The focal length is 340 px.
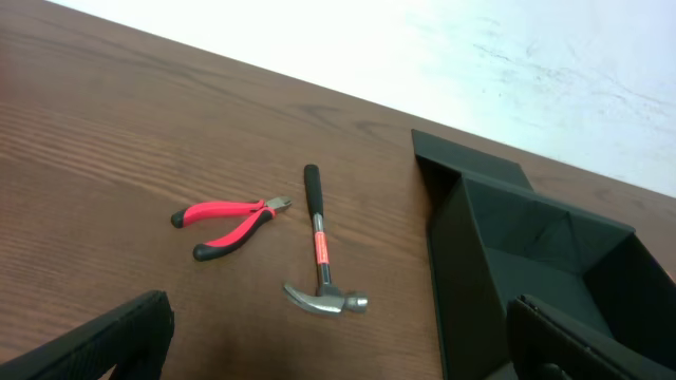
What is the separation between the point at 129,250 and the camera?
0.259 meters

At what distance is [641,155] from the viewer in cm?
63.1

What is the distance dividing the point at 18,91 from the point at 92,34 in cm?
18.7

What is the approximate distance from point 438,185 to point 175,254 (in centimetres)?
33.1

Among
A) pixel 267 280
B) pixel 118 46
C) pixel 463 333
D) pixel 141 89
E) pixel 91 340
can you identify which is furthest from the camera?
pixel 118 46

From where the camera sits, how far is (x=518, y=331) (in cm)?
9.0

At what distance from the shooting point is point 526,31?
20.31 inches

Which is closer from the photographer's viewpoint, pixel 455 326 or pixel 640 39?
pixel 455 326

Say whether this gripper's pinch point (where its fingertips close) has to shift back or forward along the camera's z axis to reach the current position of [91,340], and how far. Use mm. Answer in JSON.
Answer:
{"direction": "back", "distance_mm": 29}

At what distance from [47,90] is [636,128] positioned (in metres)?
0.876

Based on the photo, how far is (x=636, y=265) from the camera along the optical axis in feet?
1.137

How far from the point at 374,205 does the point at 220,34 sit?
39.0cm

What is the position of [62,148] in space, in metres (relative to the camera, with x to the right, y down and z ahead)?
(-0.260, -0.040, 0.317)

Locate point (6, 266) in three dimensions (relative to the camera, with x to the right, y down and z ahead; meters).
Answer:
(-0.221, 0.050, 0.225)

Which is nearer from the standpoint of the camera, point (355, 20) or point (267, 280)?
point (267, 280)

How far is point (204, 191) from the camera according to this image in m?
0.328

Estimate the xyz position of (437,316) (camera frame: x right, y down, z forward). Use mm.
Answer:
(85, 109, 297)

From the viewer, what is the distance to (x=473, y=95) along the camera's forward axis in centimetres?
58.3

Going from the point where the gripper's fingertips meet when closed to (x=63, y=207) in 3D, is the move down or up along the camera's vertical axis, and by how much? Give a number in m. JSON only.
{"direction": "up", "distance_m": 0.020}

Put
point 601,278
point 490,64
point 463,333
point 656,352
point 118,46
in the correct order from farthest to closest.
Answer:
point 490,64 > point 118,46 > point 601,278 > point 656,352 > point 463,333

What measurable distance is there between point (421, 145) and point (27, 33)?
56.1cm

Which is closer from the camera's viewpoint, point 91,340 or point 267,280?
point 91,340

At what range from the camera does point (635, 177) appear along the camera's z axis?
0.663m

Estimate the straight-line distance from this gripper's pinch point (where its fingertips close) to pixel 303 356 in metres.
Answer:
0.167

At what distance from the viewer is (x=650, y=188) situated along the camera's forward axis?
0.675 metres

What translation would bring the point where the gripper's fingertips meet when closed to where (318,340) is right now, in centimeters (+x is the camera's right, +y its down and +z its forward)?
(-1.5, 7.6, 15.5)

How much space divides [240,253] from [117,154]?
0.542 feet
